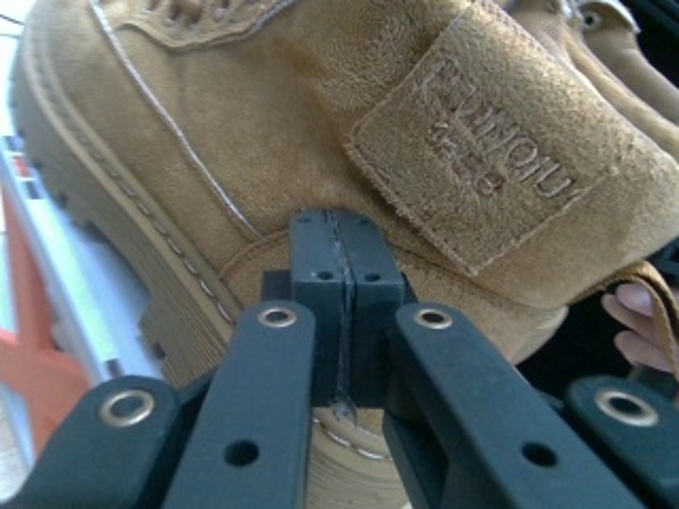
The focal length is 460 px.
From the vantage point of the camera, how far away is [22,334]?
0.661ft

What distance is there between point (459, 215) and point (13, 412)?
11.16 inches

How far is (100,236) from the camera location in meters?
0.17

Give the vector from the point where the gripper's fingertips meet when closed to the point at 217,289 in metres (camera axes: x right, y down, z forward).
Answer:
(-0.037, 0.008, 0.024)

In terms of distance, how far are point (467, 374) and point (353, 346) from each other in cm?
2.7

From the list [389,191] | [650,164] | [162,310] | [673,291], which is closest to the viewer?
[650,164]

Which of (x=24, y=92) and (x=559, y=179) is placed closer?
(x=559, y=179)

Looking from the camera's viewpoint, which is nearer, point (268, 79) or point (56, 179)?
point (268, 79)

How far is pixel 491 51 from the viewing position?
0.10m

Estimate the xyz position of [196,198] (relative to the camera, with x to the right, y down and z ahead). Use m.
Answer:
(-0.044, -0.017, 0.136)

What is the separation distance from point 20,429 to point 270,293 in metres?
0.25

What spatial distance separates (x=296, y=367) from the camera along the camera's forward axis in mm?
64

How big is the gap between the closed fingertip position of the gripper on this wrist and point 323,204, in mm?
21

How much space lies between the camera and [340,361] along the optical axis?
8.9 centimetres

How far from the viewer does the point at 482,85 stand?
0.10 metres

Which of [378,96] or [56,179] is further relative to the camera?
[56,179]

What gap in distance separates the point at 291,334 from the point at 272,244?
0.195 ft

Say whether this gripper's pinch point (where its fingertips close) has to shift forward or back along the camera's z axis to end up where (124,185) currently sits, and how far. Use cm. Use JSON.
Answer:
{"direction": "forward", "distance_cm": 3.2}

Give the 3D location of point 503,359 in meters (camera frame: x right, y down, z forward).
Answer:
(0.023, 0.015, 0.068)

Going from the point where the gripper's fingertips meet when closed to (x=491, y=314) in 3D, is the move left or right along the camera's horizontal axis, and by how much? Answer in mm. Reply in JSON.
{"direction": "right", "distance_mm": 37}

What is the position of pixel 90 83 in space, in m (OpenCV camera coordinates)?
(-0.083, -0.057, 0.146)

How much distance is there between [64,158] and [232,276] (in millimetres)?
78

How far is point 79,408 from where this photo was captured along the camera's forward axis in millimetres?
55

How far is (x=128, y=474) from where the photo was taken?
4.7 cm

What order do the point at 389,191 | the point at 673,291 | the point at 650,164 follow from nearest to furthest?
the point at 650,164 < the point at 389,191 < the point at 673,291

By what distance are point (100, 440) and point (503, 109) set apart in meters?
0.09

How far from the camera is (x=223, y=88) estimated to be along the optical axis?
128 mm
